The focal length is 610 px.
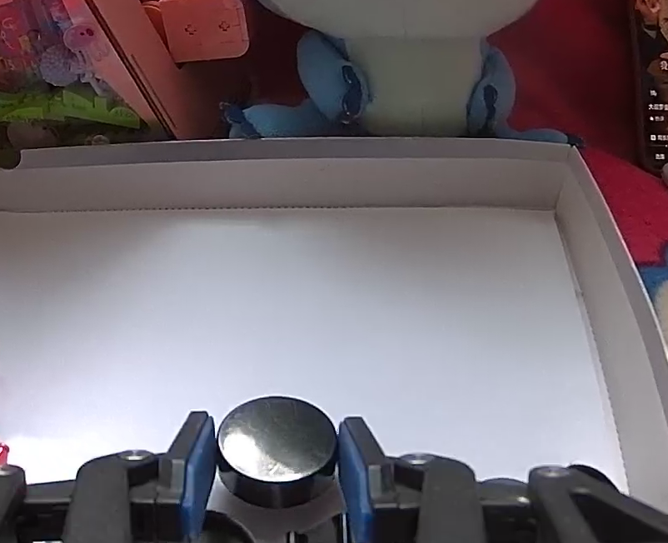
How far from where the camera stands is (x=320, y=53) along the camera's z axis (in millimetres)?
255

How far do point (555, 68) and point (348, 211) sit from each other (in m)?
0.148

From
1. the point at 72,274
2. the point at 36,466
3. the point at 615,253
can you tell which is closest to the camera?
the point at 36,466

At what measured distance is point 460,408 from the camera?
0.622 ft

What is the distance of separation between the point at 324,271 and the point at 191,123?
3.98 inches

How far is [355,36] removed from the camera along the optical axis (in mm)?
242

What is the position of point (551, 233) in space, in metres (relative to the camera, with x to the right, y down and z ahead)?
(0.091, -0.016, 0.248)

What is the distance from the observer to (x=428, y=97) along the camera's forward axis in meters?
0.249

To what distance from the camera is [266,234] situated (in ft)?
0.836

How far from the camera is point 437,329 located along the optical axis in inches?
8.43

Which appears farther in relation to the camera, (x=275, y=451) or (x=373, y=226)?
(x=373, y=226)

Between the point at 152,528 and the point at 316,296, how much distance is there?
0.144 meters

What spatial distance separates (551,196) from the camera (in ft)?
0.835

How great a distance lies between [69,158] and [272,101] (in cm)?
9.8

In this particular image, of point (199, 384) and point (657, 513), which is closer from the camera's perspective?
point (657, 513)

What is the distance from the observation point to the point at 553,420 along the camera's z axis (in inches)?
7.24

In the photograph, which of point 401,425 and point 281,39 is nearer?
point 401,425

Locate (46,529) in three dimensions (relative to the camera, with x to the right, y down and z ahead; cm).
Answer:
(-4.2, 3.8, 7.9)

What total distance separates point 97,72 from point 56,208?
6.9cm

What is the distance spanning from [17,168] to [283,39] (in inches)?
5.55

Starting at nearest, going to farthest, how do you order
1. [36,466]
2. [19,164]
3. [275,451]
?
[275,451] → [36,466] → [19,164]

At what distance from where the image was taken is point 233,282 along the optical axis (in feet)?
0.770

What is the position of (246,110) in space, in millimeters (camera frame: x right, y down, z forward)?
(-37, -70, 261)
